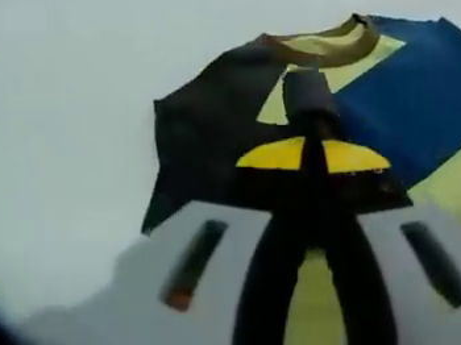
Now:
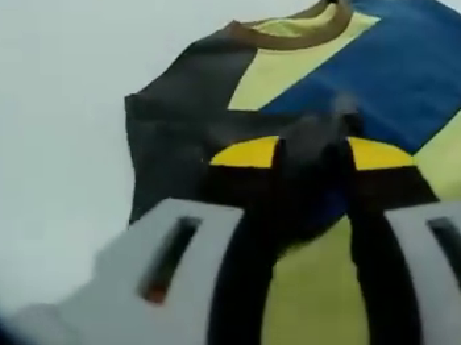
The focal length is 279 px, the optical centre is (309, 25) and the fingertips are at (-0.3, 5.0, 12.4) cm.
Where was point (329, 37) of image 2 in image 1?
[356, 58]
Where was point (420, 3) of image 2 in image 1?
[444, 30]
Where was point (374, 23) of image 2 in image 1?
[399, 46]
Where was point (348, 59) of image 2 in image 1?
[373, 82]
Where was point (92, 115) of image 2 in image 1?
[117, 114]
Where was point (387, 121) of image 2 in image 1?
[403, 145]
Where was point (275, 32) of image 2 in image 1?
[305, 48]
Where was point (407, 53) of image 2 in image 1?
[428, 79]
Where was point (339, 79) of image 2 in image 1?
[363, 101]
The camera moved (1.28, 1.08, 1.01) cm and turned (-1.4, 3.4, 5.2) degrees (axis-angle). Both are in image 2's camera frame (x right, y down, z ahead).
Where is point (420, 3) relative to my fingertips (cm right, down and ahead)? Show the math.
In image 1: (444, 30)
Lens distortion: too large to triangulate
Estimated depth ≈ 32.3 cm
Right of the camera ≈ 13.6 cm
Down from the camera ≈ -2.8 cm
From the fingertips = (right, down, depth) - fingertips = (13.6, -2.8, 32.3) - (-0.3, 5.0, 12.4) = (13.9, -7.8, 19.9) cm
Between the fingers? no
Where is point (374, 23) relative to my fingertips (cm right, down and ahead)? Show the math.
In image 1: (399, 46)
Lens distortion: small
With the camera's turn undone = (399, 46) rotated by (1.4, -3.4, -5.2) degrees = (382, 32)
Parallax in y = 32 - 23 = 9 px, too small to triangulate
Estimated depth ≈ 28.4 cm
Right of the camera = (x - centre x) * depth / focal length = (374 - 309) * 28.4 / 279 = 6.6 cm
Down from the camera = (y - centre y) * depth / focal length = (23 - 25) * 28.4 / 279 = -0.2 cm
From the fingertips = (right, down, depth) - fingertips = (6.6, -0.2, 28.4) - (-0.3, 5.0, 12.4) = (6.9, -5.2, 16.0) cm
Between the fingers? no
